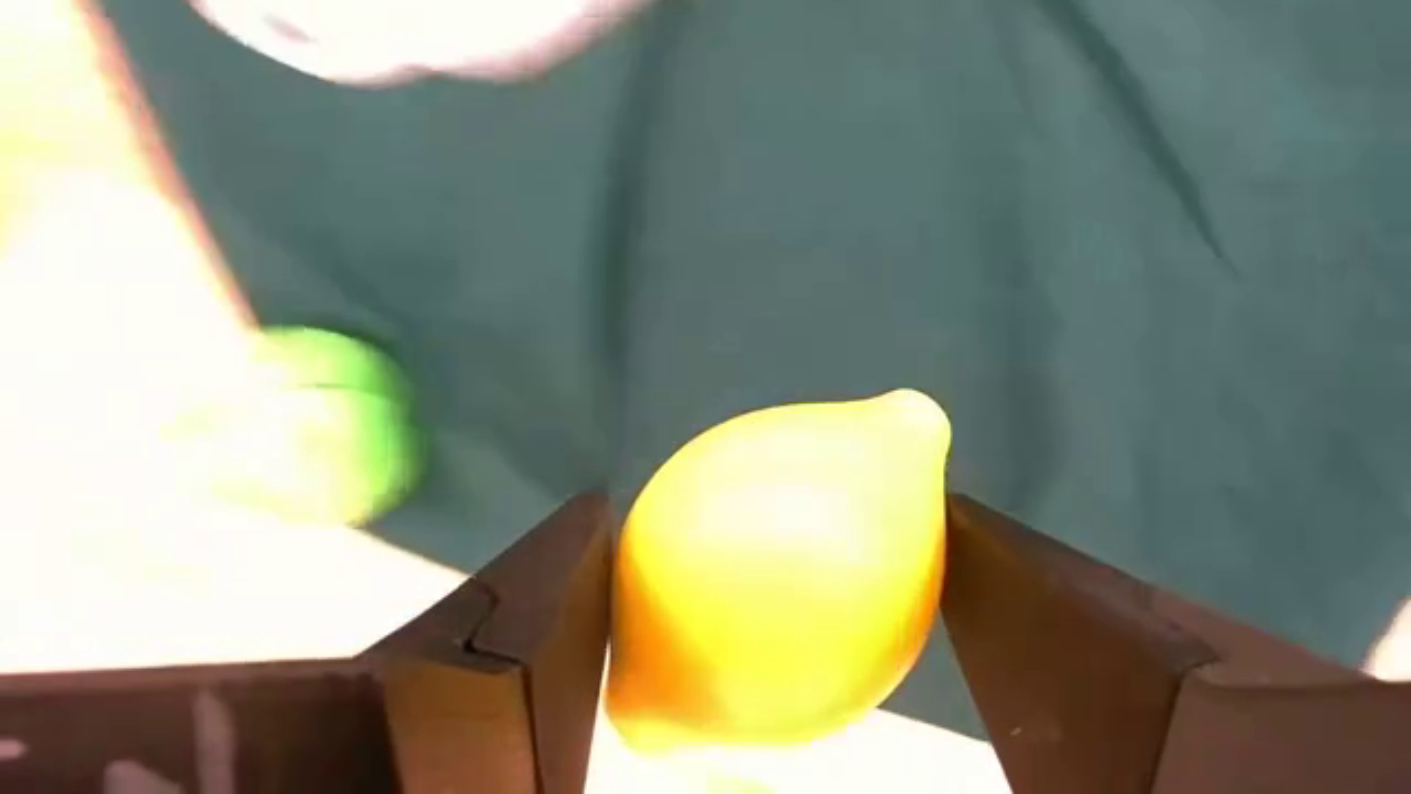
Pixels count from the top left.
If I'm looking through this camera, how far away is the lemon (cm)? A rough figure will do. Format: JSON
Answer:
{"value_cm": 8}
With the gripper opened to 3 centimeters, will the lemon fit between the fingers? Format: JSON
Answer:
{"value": false}
